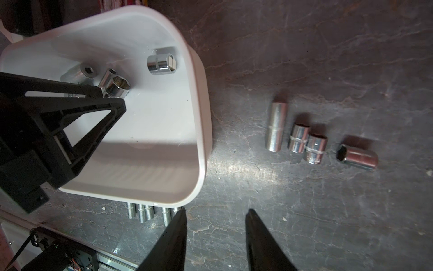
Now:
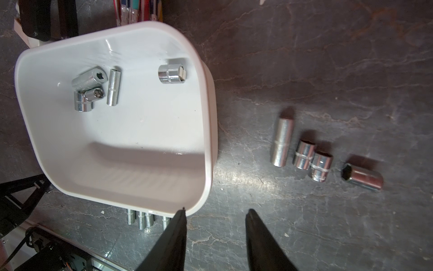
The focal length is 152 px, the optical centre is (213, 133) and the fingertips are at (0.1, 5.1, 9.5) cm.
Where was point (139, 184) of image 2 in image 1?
[136, 178]
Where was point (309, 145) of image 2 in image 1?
[303, 128]
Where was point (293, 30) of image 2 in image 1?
[283, 9]
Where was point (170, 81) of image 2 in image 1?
[160, 72]
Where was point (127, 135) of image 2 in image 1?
[121, 130]
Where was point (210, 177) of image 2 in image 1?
[203, 168]
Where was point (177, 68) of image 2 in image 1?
[166, 58]
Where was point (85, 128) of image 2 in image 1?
[78, 125]
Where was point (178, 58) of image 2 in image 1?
[166, 47]
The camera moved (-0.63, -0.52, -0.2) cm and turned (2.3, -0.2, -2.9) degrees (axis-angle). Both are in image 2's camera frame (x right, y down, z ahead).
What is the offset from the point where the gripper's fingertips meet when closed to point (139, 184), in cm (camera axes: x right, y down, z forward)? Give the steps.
Match in image 1: (136, 178)
Lens distortion: small
Corrected for the turn = (136, 178) rotated by (-2.3, 0.2, 2.9) degrees = (133, 181)
Parallax in x = 133 - 139 = -6 px, too small to triangulate
Depth ≈ 20.1 cm
Right of the camera ≈ -9.9 cm
Down from the camera ≈ 6.3 cm
Offset = (right, down, depth) - fingertips = (-9.9, 6.3, 20.1) - (0.1, 5.1, 9.5) = (-10.0, 1.2, 10.6) cm
Would closing now pinch that exact spot? no
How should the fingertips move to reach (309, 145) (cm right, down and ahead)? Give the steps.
Match in image 1: (303, 128)
Lens distortion: small
Corrected for the turn = (303, 128) rotated by (-2.3, 0.2, 2.9) degrees = (304, 139)
Parallax in y = 139 - 145 = -6 px, too small to triangulate
Depth ≈ 14.7 cm
Right of the camera = (x - centre x) × depth / focal length = (309 - 213) × 14.7 / 152 = 9.3 cm
Down from the camera = (y - centre y) × depth / focal length = (145 - 133) × 14.7 / 152 = 1.2 cm
Offset = (right, down, depth) - fingertips = (9.3, 1.2, 14.7) - (0.1, 5.1, 9.5) = (9.2, -3.9, 5.2) cm
Would closing now pinch that exact spot? no
